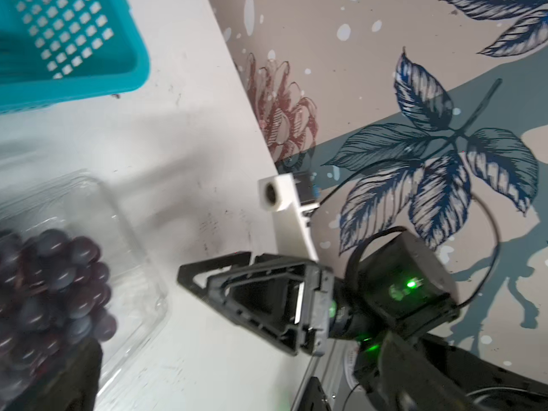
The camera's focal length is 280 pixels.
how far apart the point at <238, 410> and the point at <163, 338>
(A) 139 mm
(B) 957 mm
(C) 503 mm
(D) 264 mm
(A)
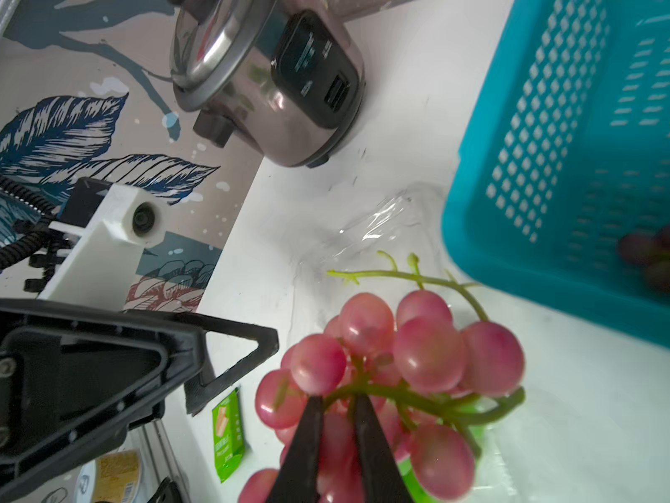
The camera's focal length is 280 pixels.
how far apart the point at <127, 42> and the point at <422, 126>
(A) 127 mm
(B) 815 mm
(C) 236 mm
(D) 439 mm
(D)
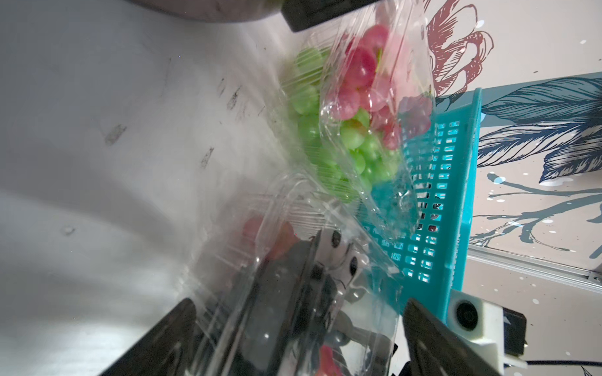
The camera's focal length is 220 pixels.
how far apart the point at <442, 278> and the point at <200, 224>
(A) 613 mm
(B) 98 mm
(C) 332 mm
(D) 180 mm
(D)
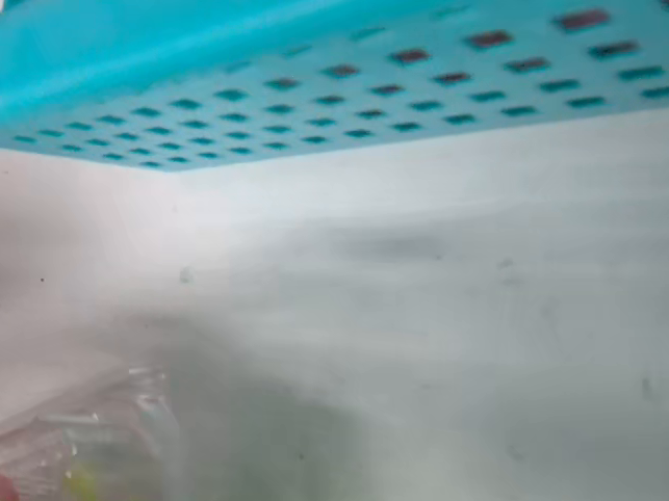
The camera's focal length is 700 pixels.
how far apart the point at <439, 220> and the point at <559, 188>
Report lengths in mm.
23 mm
